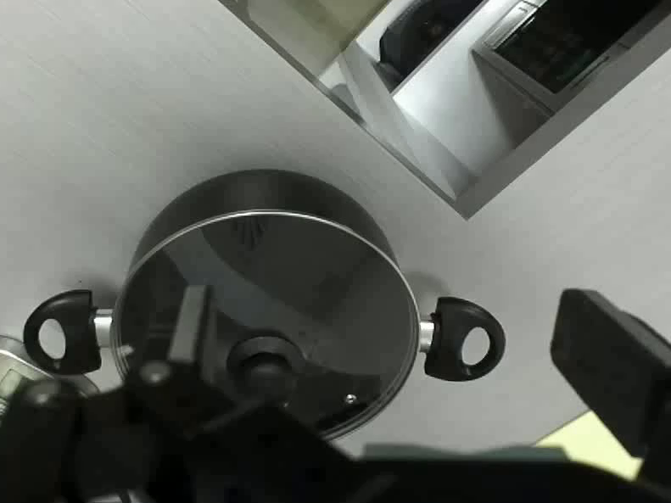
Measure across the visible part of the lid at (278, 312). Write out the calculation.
Real size ≈ 23.4 cm
Opposite edges: (135, 268), (414, 355)
Apparent size = sqrt((414 - 135)^2 + (355 - 268)^2) = 292 px
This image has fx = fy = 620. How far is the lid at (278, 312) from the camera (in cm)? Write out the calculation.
Distance = focal length * real size / apparent size = 620 * 23.4 / 292 = 49.7 cm
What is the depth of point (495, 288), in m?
0.610
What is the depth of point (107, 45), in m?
0.488
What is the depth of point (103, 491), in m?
0.114
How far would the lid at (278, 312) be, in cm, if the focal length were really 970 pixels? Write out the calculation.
Distance = focal length * real size / apparent size = 970 * 23.4 / 292 = 77.7 cm
